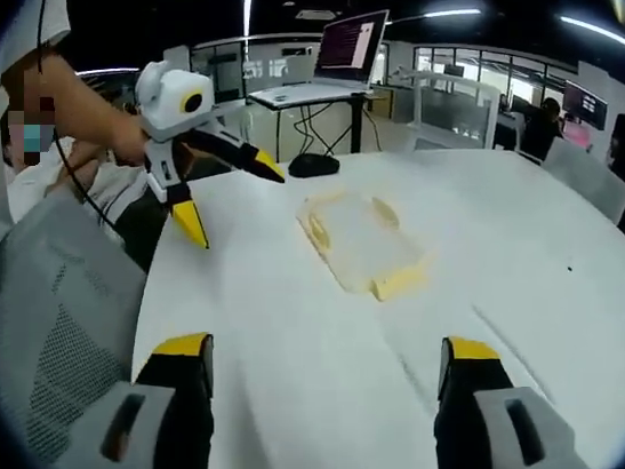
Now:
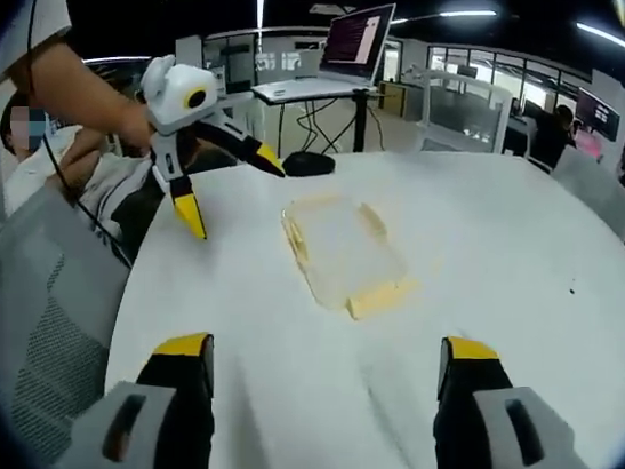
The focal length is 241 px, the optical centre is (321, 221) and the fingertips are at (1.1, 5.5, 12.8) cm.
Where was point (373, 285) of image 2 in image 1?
[392, 270]
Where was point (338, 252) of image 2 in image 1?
[356, 242]
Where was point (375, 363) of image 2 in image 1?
[402, 340]
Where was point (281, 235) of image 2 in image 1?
[298, 230]
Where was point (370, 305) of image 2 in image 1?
[393, 288]
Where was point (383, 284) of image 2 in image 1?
[401, 268]
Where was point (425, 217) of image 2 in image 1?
[430, 209]
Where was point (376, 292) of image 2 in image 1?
[396, 275]
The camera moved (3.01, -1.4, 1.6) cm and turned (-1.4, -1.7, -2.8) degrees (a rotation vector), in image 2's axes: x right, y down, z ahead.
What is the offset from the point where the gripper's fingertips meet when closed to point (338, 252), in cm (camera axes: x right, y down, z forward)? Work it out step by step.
Same point in image 1: (356, 242)
Lens distortion: small
With the camera's turn undone = (356, 242) rotated by (1.4, 1.7, 2.8) degrees = (362, 238)
Parallax in x = 362 - 338 = 24 px
Pixels from centre = 362 - 321 = 41 px
Depth = (focal length × move right - pixels from centre × move ahead) / parallax = (241 × 3.01 - 41 × 1.6) / 24 = (725.41 - 65.6) / 24 = 659.81 / 24 = 27.5 cm
Right of the camera = (x - centre x) × depth / focal length = (338 - 321) × 27.5 / 241 = 1.9 cm
Down from the camera = (y - centre y) × depth / focal length = (252 - 221) × 27.5 / 241 = 3.5 cm
Offset = (right, down, depth) - fingertips = (1.9, 3.5, 27.5) - (1.1, 5.5, 12.8) = (0.8, -2.0, 14.7) cm
Is that point where the fingertips would close? no
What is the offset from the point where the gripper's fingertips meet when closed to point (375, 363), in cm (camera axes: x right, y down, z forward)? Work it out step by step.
Same point in image 1: (402, 340)
Lens distortion: too large to triangulate
Depth by eye ≈ 17.3 cm
Right of the camera ≈ 4.5 cm
Down from the camera ≈ 11.8 cm
Offset = (right, down, depth) - fingertips = (4.5, 11.8, 17.3) - (1.1, 5.5, 12.8) = (3.4, 6.3, 4.5) cm
Is that point where the fingertips would close? no
